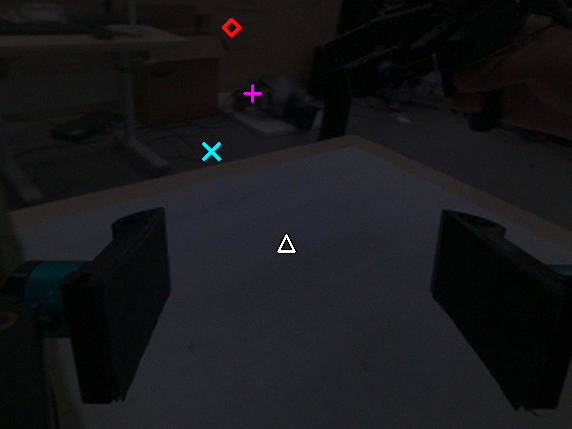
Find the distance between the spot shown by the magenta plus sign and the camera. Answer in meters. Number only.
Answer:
2.68
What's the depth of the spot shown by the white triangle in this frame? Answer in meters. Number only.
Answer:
0.46
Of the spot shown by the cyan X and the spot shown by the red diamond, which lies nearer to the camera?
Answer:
spot shown by the cyan X
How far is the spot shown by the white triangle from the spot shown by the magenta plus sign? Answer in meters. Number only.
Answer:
2.40
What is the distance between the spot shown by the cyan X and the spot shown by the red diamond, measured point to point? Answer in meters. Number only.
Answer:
1.13
